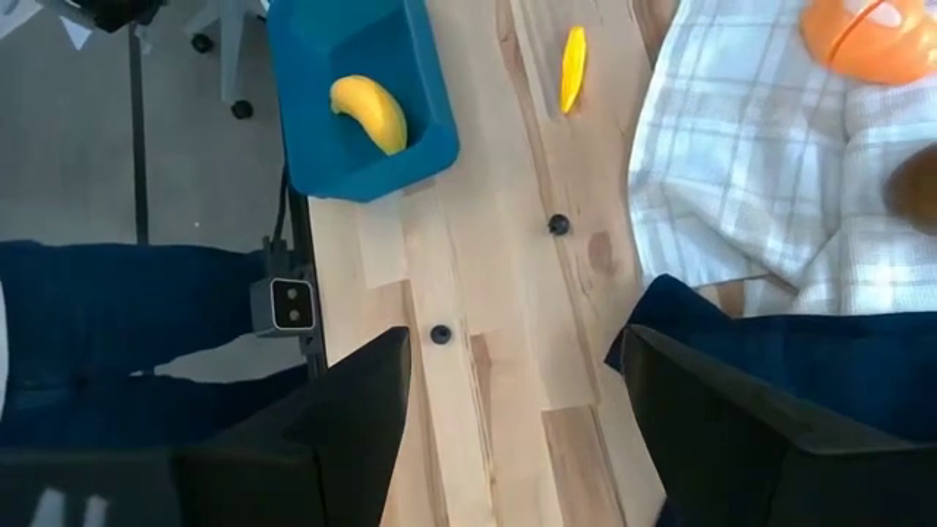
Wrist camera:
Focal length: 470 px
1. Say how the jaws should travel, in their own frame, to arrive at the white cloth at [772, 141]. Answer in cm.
right: 17.6; up: 2.3; forward: 21.1
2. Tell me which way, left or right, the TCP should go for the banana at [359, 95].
left
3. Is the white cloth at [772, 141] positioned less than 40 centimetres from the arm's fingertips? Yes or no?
Yes
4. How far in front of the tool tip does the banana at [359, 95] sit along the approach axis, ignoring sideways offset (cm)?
31.8
